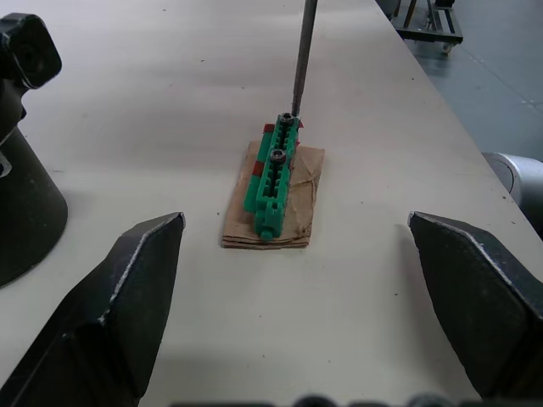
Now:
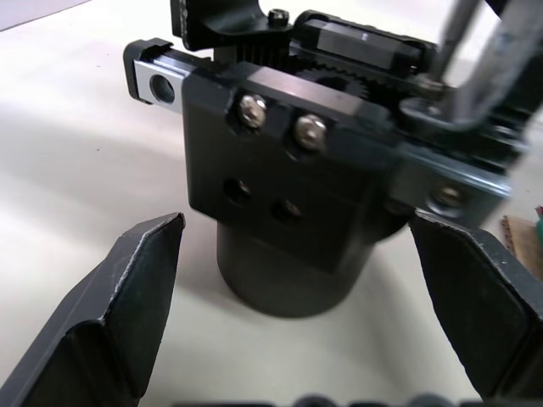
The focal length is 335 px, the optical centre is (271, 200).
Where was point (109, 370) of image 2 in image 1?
on the gripper
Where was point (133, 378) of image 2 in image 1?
on the gripper
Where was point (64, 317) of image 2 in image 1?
on the gripper
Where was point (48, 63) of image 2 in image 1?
out of view
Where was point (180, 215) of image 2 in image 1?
on the gripper
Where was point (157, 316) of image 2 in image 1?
on the gripper
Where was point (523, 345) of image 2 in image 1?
on the gripper
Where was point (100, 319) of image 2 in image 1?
on the gripper
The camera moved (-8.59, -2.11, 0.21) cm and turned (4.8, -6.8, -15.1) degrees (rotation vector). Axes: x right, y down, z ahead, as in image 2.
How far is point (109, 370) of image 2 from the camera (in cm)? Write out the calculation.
Match in image 1: it moves with the camera, so can't triangulate
Estimated depth ~ 6.0 cm
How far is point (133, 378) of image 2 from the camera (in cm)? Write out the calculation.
Match in image 1: it moves with the camera, so can't triangulate
Estimated depth ~ 6.4 cm
